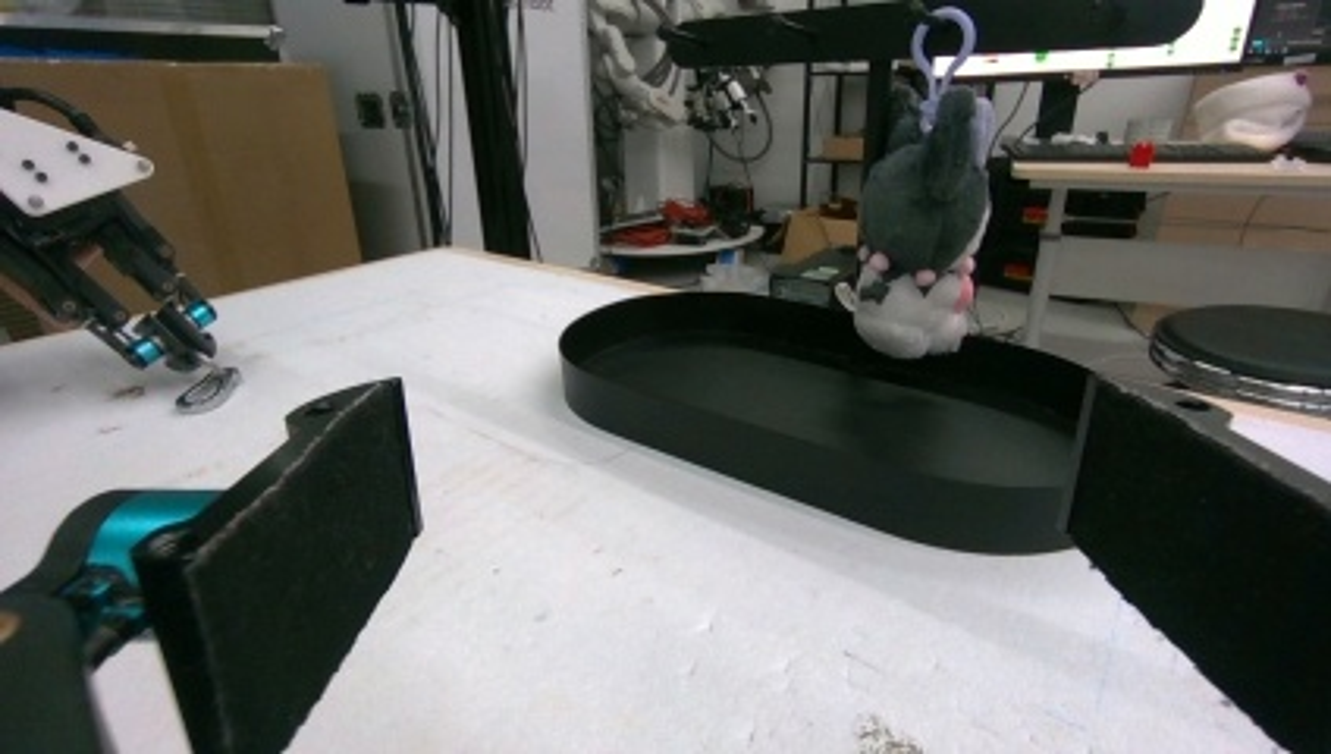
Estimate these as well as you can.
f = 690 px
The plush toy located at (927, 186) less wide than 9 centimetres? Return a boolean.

True

